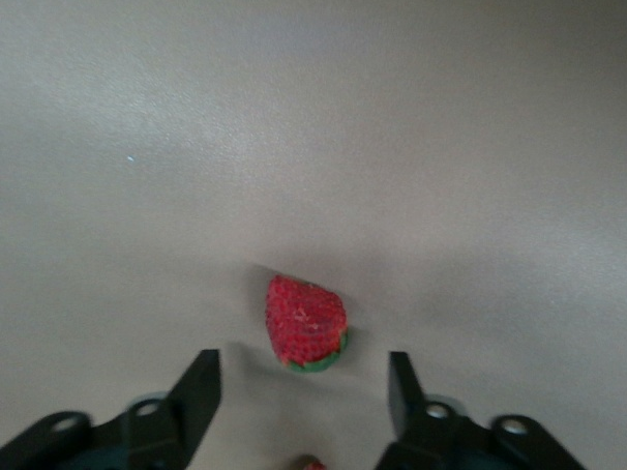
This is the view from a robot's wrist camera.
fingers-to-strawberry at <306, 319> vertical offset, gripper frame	2.6 cm up.
